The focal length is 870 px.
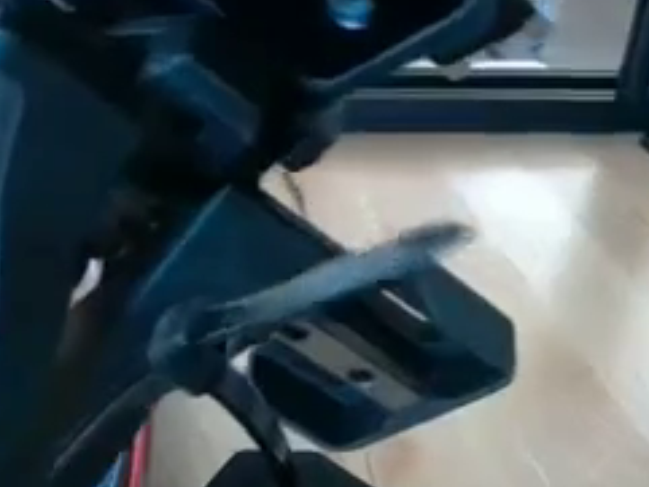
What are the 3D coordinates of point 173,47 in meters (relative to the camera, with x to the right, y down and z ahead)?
(-0.026, -0.033, 0.152)

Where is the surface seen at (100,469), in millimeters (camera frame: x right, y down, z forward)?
(-33, 34, 125)

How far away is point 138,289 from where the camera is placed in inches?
5.64

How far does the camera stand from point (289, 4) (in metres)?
0.154

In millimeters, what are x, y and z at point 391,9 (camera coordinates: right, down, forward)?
(10, -38, 150)

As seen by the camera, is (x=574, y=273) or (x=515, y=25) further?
(x=574, y=273)

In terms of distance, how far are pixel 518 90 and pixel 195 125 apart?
1.403 feet

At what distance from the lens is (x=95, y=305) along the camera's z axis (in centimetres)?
14.7

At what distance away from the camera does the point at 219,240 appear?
14.9 centimetres

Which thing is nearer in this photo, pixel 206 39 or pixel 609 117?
pixel 206 39

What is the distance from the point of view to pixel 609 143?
0.532m

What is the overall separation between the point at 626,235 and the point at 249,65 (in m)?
0.293

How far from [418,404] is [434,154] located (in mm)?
319

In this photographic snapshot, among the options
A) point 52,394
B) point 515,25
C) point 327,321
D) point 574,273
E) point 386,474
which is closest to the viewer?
point 52,394

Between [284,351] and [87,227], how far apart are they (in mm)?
74

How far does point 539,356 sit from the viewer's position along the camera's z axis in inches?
12.19

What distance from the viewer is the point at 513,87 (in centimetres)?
56.4

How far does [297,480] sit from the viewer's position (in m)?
0.093

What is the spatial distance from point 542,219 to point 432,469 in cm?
20.3

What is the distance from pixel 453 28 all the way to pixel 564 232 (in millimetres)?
277

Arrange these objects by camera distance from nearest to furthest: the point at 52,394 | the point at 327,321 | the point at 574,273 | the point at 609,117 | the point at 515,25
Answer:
the point at 52,394 < the point at 515,25 < the point at 327,321 < the point at 574,273 < the point at 609,117

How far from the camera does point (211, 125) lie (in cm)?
15.5
